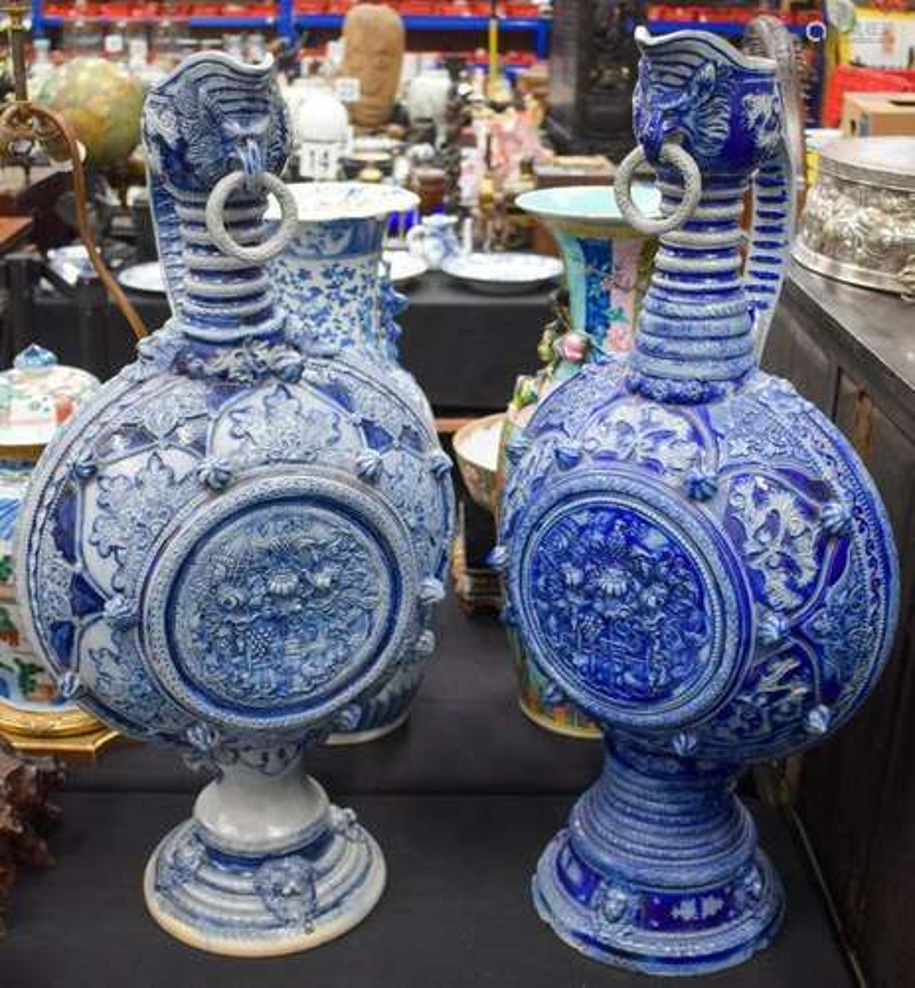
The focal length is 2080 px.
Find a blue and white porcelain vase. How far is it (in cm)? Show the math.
Position in the image: (690, 544)
Edge pixels: (674, 971), (714, 38)
Span in the image = √((714 − 674)² + (971 − 38)²) = 934 px
True span ≈ 73.7 cm
Distance from the camera = focal length × true span ÷ span in the image = 2080 × 73.7 ÷ 934 = 164.1 cm
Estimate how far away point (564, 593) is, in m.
1.672
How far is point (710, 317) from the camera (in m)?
1.644
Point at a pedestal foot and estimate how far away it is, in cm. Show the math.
Position in the image: (661, 870)
Edge pixels: (558, 834), (781, 915)
Span in the image = √((781 − 558)² + (915 − 834)²) = 237 px
True span ≈ 20.3 cm
Distance from the camera = focal length × true span ÷ span in the image = 2080 × 20.3 ÷ 237 = 178.2 cm
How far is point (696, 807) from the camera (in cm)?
177.8
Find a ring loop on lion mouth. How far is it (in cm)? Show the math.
Position in the image: (680, 208)
Edge pixels: (625, 218), (694, 161)
Span in the image = √((694 − 625)² + (218 − 161)²) = 89 px
True span ≈ 6.8 cm
Distance from the camera = focal length × true span ÷ span in the image = 2080 × 6.8 ÷ 89 = 158.9 cm
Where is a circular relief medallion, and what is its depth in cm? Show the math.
Position in the image: (279, 601)
Edge pixels: (159, 676), (402, 528)
Span in the image = √((402 − 159)² + (676 − 528)²) = 285 px
True span ≈ 22.4 cm
Distance from the camera = focal length × true span ÷ span in the image = 2080 × 22.4 ÷ 285 = 163.5 cm
